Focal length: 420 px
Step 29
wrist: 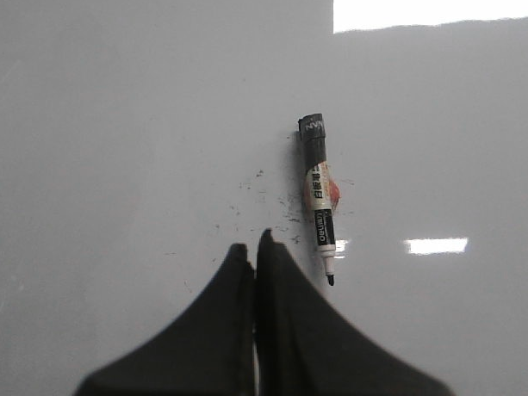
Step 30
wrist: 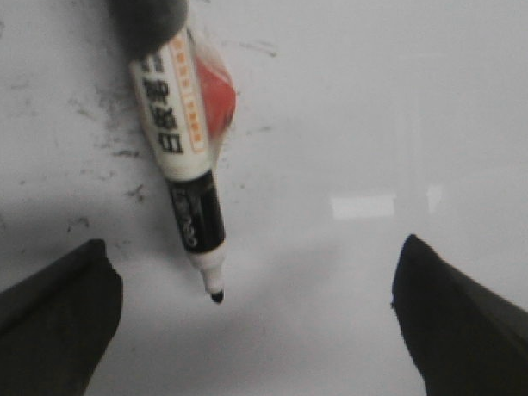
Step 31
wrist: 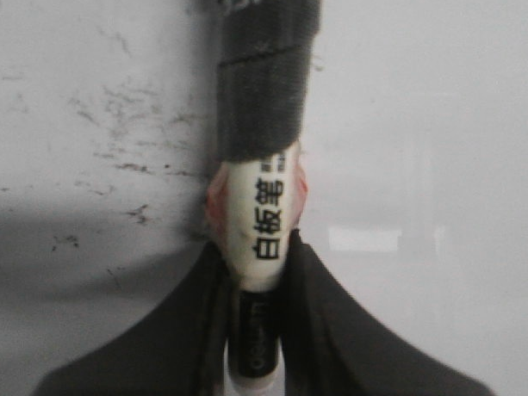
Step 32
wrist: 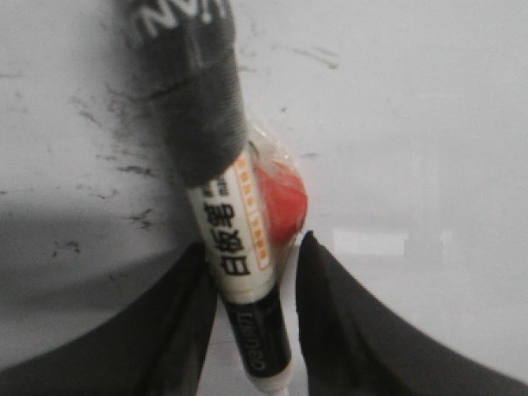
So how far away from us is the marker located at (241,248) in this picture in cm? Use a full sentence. Along the camera's viewing axis, the marker located at (241,248) is 10.4 cm out.
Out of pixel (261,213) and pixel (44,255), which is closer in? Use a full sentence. Of pixel (261,213) and pixel (44,255), nearest the camera position is pixel (261,213).
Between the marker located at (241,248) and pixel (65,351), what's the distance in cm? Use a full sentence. The vector from the marker located at (241,248) to pixel (65,351) has a length of 4.5 cm.
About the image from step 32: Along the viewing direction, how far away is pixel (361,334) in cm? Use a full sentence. In camera coordinates, pixel (361,334) has a depth of 7.7 cm.
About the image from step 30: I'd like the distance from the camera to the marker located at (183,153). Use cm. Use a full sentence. The marker located at (183,153) has a depth from the camera of 11.5 cm.
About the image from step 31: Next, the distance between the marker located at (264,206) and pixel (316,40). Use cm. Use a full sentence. The distance from the marker located at (264,206) to pixel (316,40) is 4.5 cm.
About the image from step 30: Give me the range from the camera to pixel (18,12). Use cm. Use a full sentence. Pixel (18,12) lies at roughly 11.6 cm from the camera.
